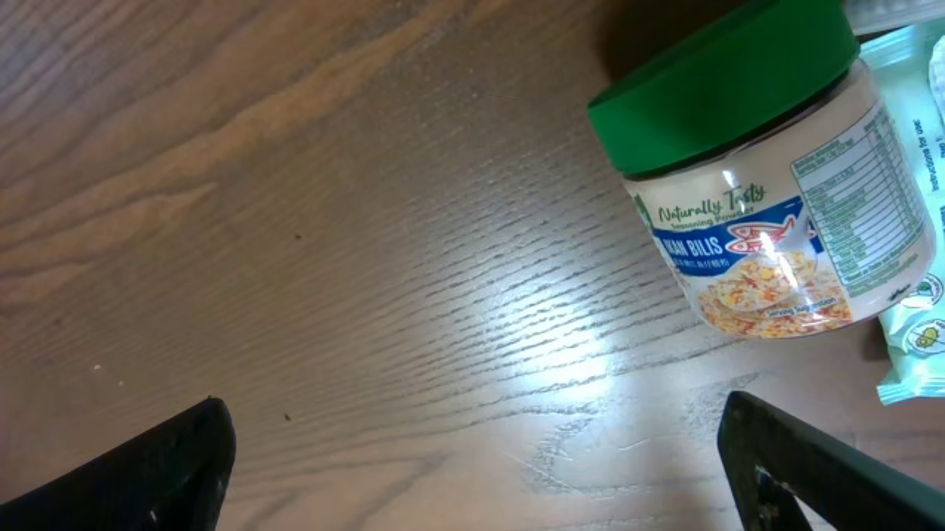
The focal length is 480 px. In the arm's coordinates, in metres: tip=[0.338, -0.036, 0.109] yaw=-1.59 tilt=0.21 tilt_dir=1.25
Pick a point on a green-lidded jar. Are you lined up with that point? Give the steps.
Green-lidded jar: pixel (746, 132)
Going straight down, the gripper lands at: (527, 246)
Error right in the image ≈ 0.056 m
Error up in the image ≈ 0.055 m
Image right, in the arm's axes = (cos(yaw), sin(yaw)) = (cos(-1.59), sin(-1.59)) = (-0.019, -1.000)
Image up, in the arm's axes = (-sin(yaw), cos(yaw)) = (1.000, -0.019)
Move = error right × image right + error up × image up = 0.056 × (-0.019, -1.000) + 0.055 × (1.000, -0.019) = (0.054, -0.057) m
Goal = tip + move = (0.338, -0.036) + (0.054, -0.057) = (0.392, -0.093) m
Length of the move = √(0.054² + (-0.057)²) = 0.079 m
Lined up (within 0.02 m)? 0.079 ≥ 0.02, so no
